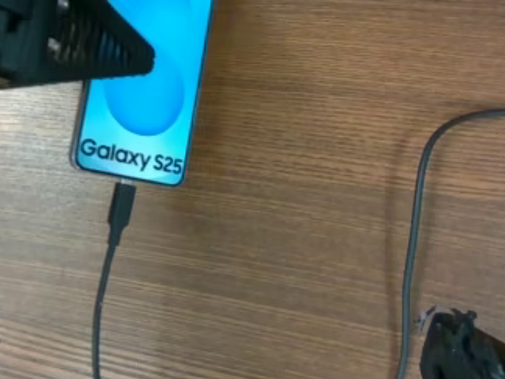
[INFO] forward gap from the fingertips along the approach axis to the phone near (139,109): 0.195 metres
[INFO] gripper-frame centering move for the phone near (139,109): Left by 0.024 metres, down by 0.026 metres
